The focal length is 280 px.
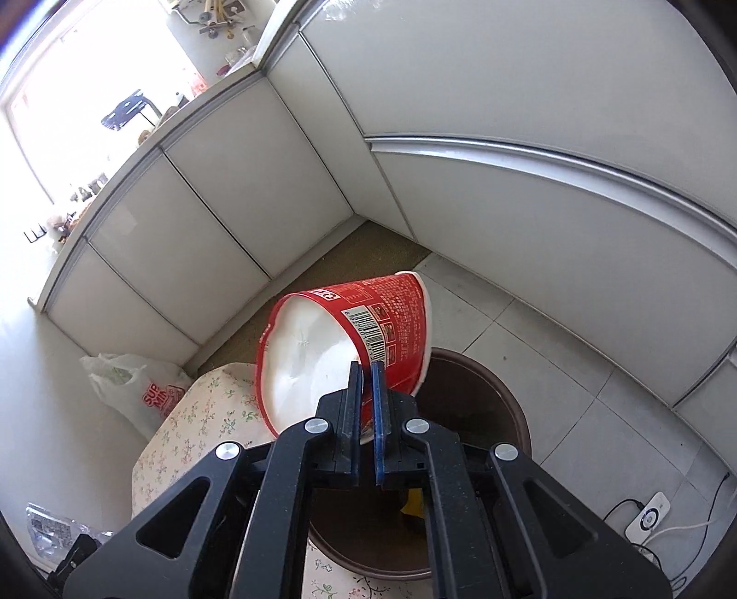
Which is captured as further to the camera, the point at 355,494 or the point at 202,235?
the point at 202,235

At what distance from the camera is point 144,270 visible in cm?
73.8

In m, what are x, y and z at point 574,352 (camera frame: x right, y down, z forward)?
(0.413, 0.104, 0.456)

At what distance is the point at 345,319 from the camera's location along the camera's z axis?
0.127 metres

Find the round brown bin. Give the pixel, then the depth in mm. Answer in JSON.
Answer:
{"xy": [507, 406], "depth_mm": 225}

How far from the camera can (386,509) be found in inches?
15.40

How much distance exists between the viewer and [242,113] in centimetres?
68.0

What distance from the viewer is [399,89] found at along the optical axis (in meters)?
0.338

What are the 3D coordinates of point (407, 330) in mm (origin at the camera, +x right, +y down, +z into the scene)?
(19, 15, 140)

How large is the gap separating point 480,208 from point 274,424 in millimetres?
416

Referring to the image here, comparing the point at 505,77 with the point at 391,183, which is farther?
the point at 391,183

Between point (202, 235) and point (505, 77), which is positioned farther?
point (202, 235)

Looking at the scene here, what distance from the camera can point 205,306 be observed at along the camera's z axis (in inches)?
36.33

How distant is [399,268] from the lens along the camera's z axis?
0.864m

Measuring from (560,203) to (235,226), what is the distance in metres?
0.902

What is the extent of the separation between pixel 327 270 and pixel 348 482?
38.94 inches

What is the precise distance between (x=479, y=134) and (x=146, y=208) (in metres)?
0.923

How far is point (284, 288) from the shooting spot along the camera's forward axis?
1.076 metres
